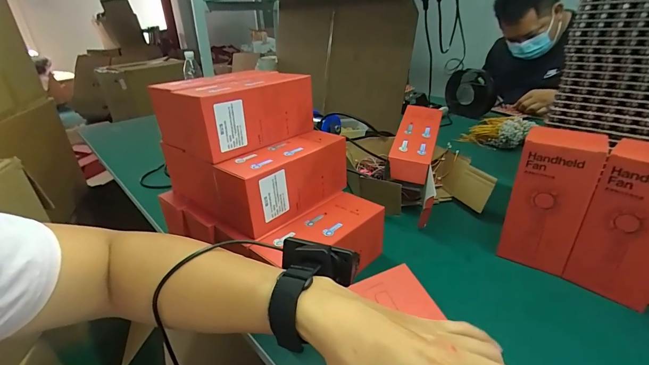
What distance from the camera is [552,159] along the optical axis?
1.298 feet

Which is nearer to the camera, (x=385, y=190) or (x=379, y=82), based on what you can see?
(x=385, y=190)

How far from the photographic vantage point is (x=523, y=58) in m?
1.18

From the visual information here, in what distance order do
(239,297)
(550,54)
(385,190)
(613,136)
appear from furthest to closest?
(550,54), (385,190), (613,136), (239,297)

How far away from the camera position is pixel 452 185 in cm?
64.3

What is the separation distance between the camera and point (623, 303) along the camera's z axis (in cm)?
39.5

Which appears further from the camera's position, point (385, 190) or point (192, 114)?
point (385, 190)

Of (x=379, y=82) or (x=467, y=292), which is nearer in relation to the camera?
(x=467, y=292)

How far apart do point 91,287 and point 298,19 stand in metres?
1.07

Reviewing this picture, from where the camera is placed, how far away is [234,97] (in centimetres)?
39.5

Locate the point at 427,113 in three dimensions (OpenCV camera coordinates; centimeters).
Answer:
(21.4, -14.4, 67.3)

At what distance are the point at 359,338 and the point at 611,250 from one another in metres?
0.36

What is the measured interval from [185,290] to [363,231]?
240mm

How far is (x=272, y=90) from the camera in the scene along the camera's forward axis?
1.463 feet

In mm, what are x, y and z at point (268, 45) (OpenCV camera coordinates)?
(-362, -884, 2100)

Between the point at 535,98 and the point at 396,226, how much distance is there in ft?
2.62

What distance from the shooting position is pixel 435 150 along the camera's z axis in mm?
712

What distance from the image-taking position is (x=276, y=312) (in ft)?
0.79

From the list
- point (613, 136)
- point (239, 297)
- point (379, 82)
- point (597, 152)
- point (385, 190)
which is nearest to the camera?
point (239, 297)

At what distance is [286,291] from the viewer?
24.2cm

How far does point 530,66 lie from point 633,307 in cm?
99.8

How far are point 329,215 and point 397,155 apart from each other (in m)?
0.20

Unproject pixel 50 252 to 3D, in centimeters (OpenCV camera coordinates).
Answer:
(-20.2, 5.2, 24.1)
